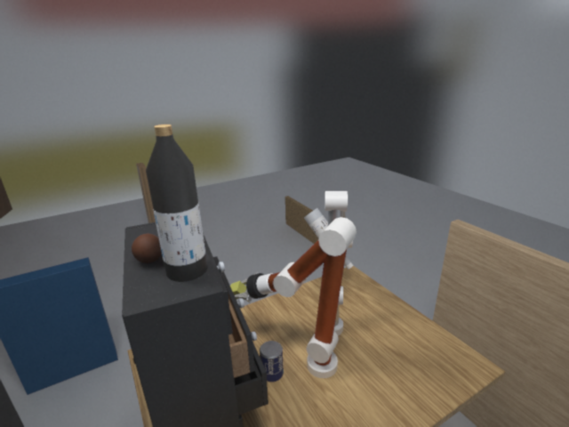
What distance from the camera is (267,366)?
3.552 feet

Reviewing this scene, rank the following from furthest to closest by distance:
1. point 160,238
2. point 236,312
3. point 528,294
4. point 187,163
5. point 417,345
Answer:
1. point 528,294
2. point 417,345
3. point 236,312
4. point 160,238
5. point 187,163

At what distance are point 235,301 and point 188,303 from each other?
0.231 meters

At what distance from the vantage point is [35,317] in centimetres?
205.0

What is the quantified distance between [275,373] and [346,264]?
1.987 ft

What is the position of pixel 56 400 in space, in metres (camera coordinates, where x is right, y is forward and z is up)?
(-1.413, 2.148, -1.160)

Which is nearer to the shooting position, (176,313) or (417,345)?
(176,313)

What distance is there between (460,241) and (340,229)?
112.2 centimetres

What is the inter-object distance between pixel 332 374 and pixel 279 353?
0.638 ft

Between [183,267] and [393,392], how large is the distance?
786mm

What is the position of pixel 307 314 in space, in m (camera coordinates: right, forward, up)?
(0.092, 1.403, -0.408)

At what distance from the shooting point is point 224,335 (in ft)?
2.388

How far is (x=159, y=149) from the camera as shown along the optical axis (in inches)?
24.74

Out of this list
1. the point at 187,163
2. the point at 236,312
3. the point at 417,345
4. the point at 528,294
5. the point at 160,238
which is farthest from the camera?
the point at 528,294

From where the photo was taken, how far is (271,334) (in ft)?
4.281

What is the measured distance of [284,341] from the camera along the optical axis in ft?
4.180

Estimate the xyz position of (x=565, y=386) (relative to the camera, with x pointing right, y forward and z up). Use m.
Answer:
(1.186, 1.461, -0.729)

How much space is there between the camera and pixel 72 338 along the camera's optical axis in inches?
86.91

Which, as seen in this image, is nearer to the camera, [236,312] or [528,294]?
[236,312]

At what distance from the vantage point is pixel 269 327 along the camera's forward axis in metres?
1.340

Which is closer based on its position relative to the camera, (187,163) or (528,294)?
(187,163)

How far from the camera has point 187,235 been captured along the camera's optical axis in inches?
26.91

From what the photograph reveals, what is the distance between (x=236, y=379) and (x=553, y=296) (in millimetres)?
1325
